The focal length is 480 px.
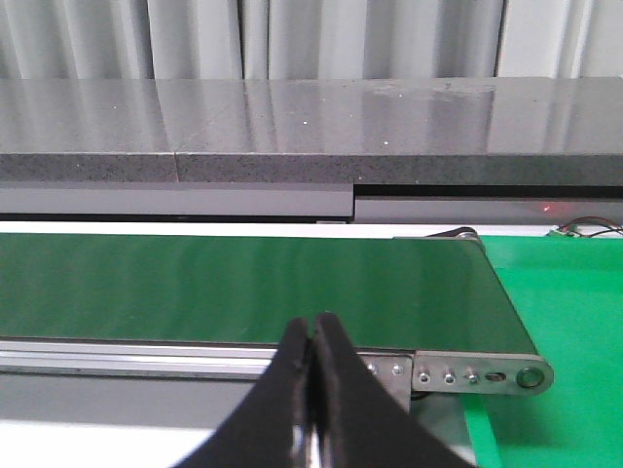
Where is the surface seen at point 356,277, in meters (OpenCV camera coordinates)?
(0.037, 0.042, 0.370)

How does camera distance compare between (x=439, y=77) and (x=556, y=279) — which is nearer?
(x=556, y=279)

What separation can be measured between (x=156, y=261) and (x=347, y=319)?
17.3 cm

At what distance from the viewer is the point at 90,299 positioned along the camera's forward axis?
35.0cm

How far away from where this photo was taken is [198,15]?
3.710 ft

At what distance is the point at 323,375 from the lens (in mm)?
87

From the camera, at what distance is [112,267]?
0.392m

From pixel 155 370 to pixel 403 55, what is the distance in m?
1.034

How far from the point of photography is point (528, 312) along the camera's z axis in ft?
1.428

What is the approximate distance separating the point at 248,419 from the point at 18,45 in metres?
1.364

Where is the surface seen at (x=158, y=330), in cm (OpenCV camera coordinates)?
(-9.8, 7.0, 31.5)

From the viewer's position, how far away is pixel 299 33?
3.772ft

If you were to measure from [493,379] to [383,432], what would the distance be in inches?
9.87

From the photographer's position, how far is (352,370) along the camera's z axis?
0.087 metres

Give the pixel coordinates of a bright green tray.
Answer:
(564, 322)

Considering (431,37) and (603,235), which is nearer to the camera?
(603,235)

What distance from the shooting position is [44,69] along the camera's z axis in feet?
3.981

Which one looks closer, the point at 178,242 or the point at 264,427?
the point at 264,427
